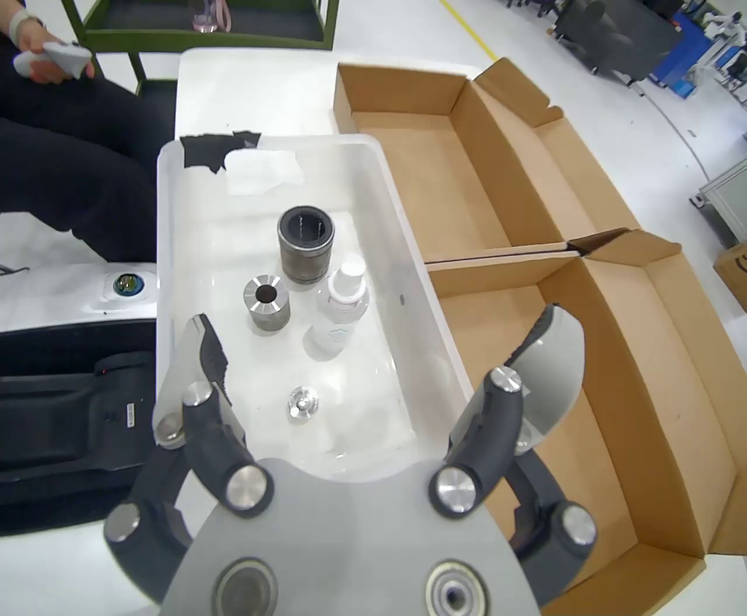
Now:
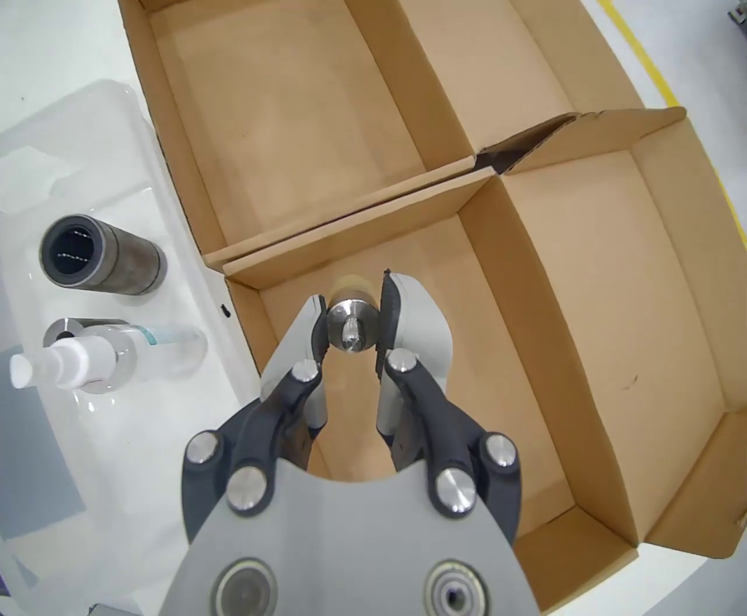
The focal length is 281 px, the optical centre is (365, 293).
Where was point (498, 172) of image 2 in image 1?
[580, 255]
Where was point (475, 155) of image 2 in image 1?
[566, 242]
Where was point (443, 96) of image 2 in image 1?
[543, 206]
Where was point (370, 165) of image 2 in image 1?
[478, 240]
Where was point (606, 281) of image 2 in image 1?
[647, 342]
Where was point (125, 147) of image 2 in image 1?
[331, 181]
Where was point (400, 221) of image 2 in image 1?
[511, 274]
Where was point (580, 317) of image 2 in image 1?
[639, 359]
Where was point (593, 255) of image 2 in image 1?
[637, 323]
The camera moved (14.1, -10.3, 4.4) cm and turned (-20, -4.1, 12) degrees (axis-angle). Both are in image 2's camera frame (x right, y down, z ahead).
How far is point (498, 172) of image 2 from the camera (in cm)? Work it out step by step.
In image 1: (580, 255)
Lens distortion: too large to triangulate
Depth ≈ 20.3 cm
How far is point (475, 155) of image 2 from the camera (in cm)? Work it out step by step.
In image 1: (566, 242)
Lens distortion: too large to triangulate
Depth ≈ 20.5 cm
